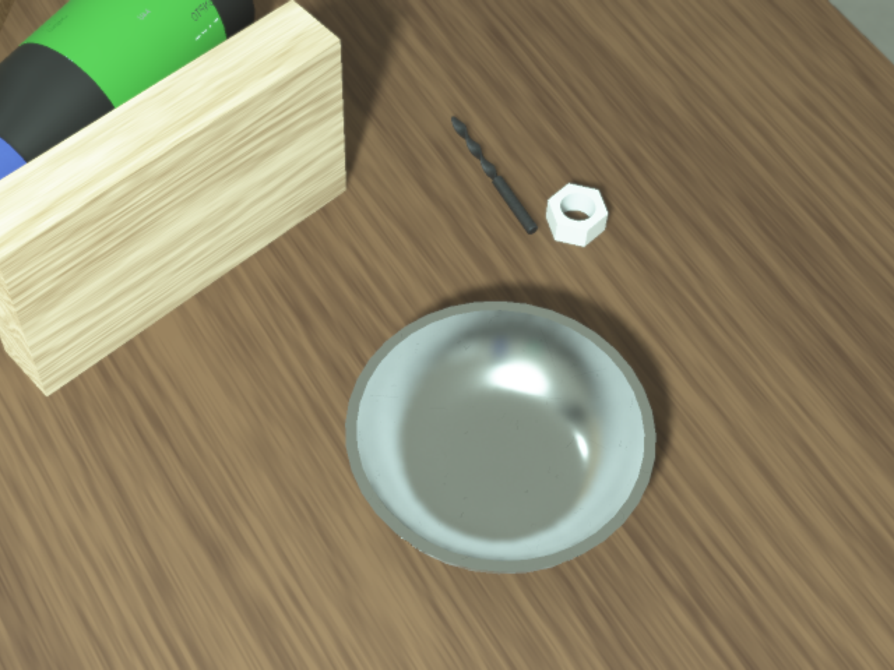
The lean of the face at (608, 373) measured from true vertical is 21 deg.
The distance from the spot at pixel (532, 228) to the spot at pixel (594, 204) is 2.0 cm.
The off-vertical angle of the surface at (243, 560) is 90 deg.
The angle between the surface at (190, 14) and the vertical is 40 deg.
